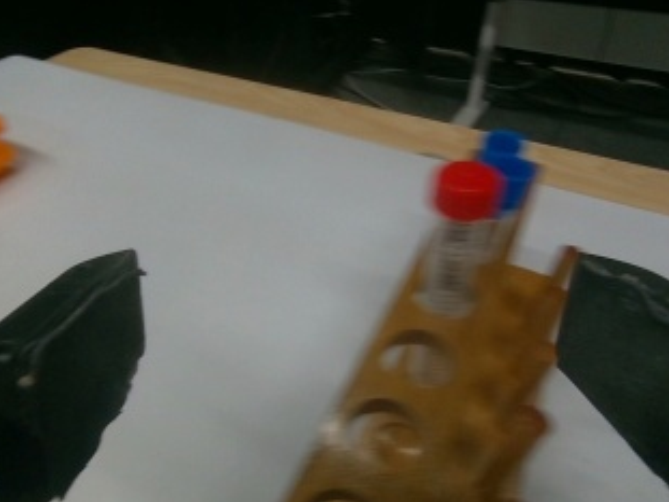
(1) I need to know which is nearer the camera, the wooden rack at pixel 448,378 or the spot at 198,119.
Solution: The wooden rack at pixel 448,378
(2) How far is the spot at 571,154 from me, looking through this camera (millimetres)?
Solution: 436 mm
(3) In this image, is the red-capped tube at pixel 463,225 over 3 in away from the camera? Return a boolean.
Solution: True
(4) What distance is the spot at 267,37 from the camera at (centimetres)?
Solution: 149.7 cm
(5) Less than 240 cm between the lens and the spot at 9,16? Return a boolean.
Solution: True
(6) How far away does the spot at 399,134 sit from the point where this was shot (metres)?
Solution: 0.461 m
